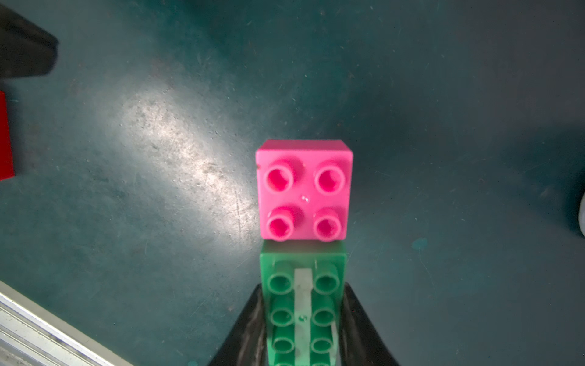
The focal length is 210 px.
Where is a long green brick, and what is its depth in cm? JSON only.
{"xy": [302, 304], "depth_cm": 7.7}
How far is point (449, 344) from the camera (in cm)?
23.6
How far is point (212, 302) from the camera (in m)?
0.21
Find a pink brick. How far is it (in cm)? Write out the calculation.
Position in the image: (303, 190)
Edge pixels: (257, 190), (350, 191)
Size in the image = √((350 − 257)² + (191 − 190)²) = 93 px
Real size ≈ 3.2 cm
Depth = focal length × real size / size in the image = 210 × 3.2 / 93 = 7.2 cm
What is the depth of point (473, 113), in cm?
16.1
